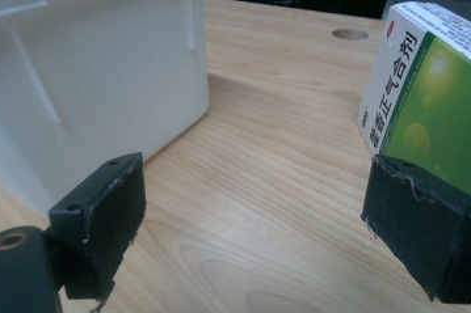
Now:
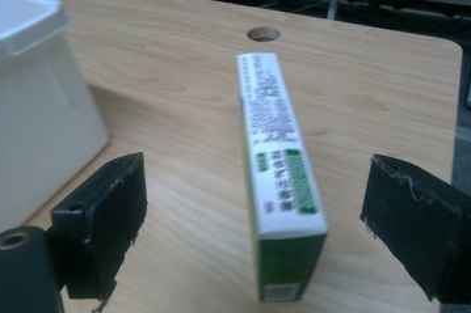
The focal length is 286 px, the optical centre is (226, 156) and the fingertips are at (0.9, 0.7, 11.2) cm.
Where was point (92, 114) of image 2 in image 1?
[204, 74]
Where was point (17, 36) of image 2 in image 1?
out of view
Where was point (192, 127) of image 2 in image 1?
[297, 105]
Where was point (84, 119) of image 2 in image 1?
[197, 77]
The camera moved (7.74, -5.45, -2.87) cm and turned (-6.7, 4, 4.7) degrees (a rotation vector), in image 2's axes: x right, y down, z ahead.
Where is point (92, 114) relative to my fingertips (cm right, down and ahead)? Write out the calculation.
In image 1: (204, 74)
Lens distortion: small
With the camera's turn undone = (204, 74) rotated by (6.7, -4, -4.7) degrees = (174, 39)
Disparity in x = 174 - 92 = 82 px
Pixels from centre = 174 - 226 = -52 px
Depth = (focal length · move right - pixels from centre · move ahead) / disparity = (286 · 7.74 - (-52) · (-2.87)) / 82 = (2213.64 - 149.24) / 82 = 2064.4 / 82 = 25.2 cm
Right of the camera = (x - centre x) · depth / focal length = (92 - 226) · 25.2 / 286 = -11.8 cm
Down from the camera = (y - centre y) · depth / focal length = (114 - 156) · 25.2 / 286 = -3.7 cm
From the fingertips = (right, down, depth) - fingertips = (-11.8, -3.7, 25.2) - (0.9, 0.7, 11.2) = (-12.7, -4.4, 14.0) cm
Is that point where the fingertips would close? no
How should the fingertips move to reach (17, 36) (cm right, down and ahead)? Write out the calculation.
In image 1: out of view, so can't triangulate
Depth by eye ≈ 17.0 cm
Right of the camera ≈ -12.5 cm
Down from the camera ≈ -7.3 cm
From the fingertips = (right, down, depth) - fingertips = (-12.5, -7.3, 17.0) - (0.9, 0.7, 11.2) = (-13.4, -8.0, 5.8) cm
Is that point where the fingertips would close? no
